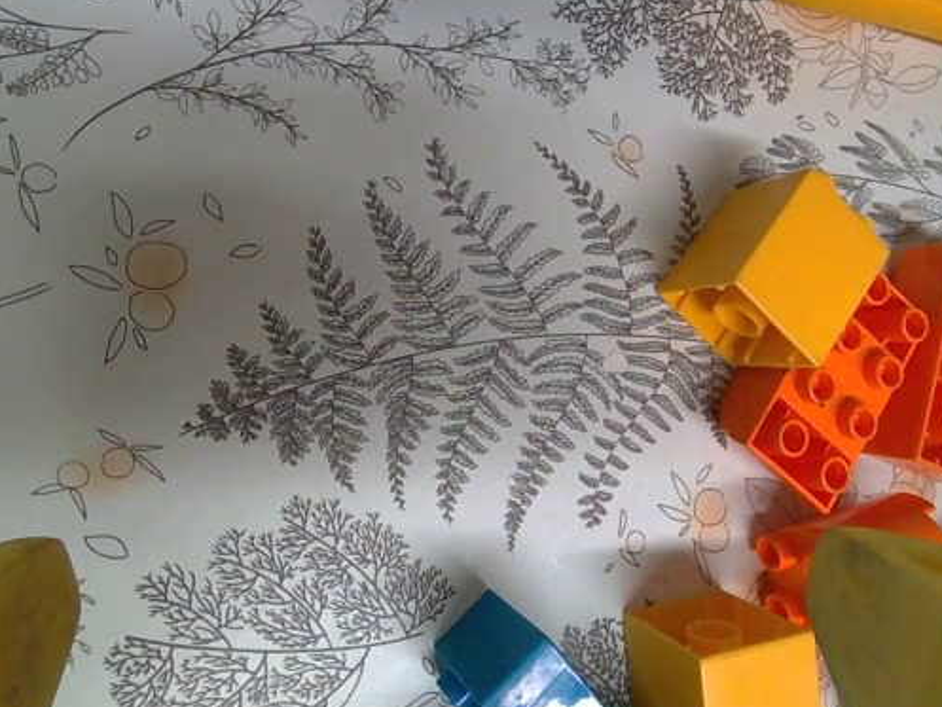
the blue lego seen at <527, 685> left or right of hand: right
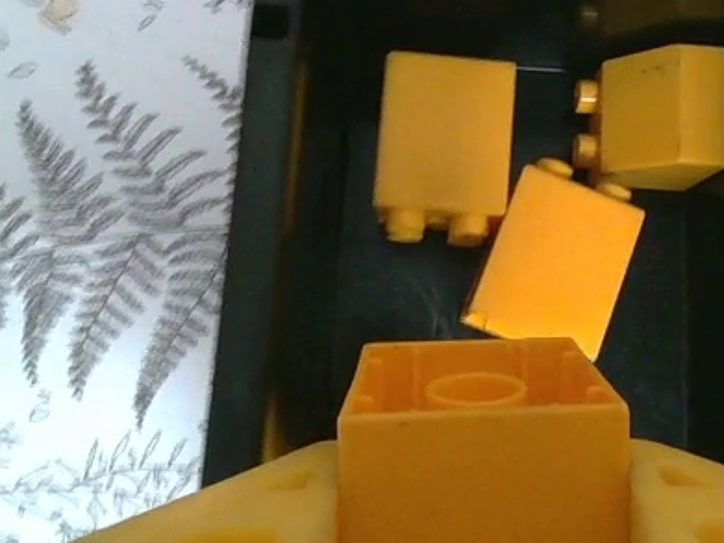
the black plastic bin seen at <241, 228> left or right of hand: left
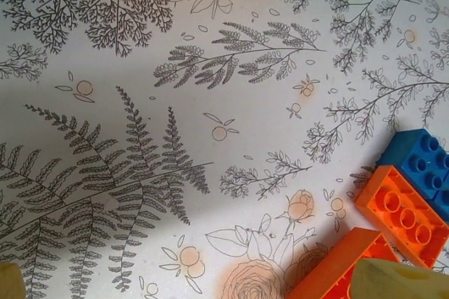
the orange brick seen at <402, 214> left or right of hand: right
